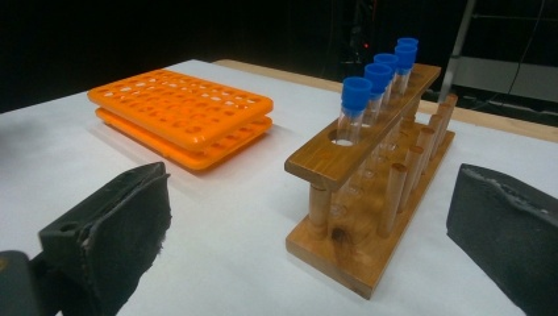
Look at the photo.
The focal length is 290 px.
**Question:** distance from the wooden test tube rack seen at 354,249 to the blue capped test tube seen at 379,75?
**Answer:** 117 millimeters

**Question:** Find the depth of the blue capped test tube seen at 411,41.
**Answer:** 241 millimeters

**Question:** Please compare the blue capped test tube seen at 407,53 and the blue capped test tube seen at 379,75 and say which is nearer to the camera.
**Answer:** The blue capped test tube seen at 379,75

